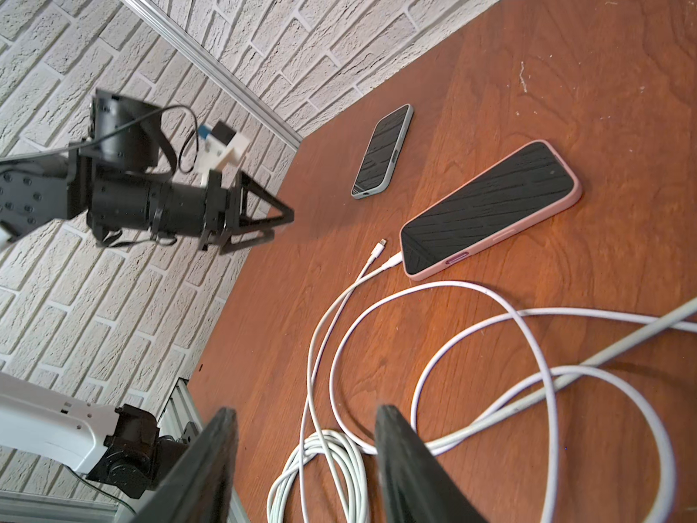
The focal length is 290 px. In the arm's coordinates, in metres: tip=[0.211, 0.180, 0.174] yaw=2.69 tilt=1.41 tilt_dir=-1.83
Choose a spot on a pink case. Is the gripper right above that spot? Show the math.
Pink case: at (574, 195)
Where the gripper would land: (531, 509)
Gap right in the picture ≈ 0.120 m
Gap up in the picture ≈ 0.157 m
Picture right, in the arm's axes = (cos(yaw), sin(yaw)) = (cos(2.69), sin(2.69)) = (-0.900, 0.436)
Picture up, in the arm's axes = (-sin(yaw), cos(yaw)) = (-0.436, -0.900)
Move = gap right · picture right + gap up · picture up = 0.120 · (-0.900, 0.436) + 0.157 · (-0.436, -0.900) = (-0.176, -0.089) m
Target = tip + move = (0.211, 0.180) + (-0.176, -0.089) = (0.035, 0.091) m
Length of the move = √((-0.176)² + (-0.089)²) = 0.197 m
Lined up (within 0.02 m)? 0.197 ≥ 0.02, so no
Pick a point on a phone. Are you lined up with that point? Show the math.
Phone: at (528, 188)
Where the gripper would land: (531, 509)
Gap right in the picture ≈ 0.104 m
Gap up in the picture ≈ 0.187 m
Picture right, in the arm's axes = (cos(yaw), sin(yaw)) = (cos(2.69), sin(2.69)) = (-0.900, 0.436)
Picture up, in the arm's axes = (-sin(yaw), cos(yaw)) = (-0.436, -0.900)
Move = gap right · picture right + gap up · picture up = 0.104 · (-0.900, 0.436) + 0.187 · (-0.436, -0.900) = (-0.175, -0.123) m
Target = tip + move = (0.211, 0.180) + (-0.175, -0.123) = (0.036, 0.057) m
Length of the move = √((-0.175)² + (-0.123)²) = 0.214 m
Lined up (within 0.02 m)? 0.214 ≥ 0.02, so no
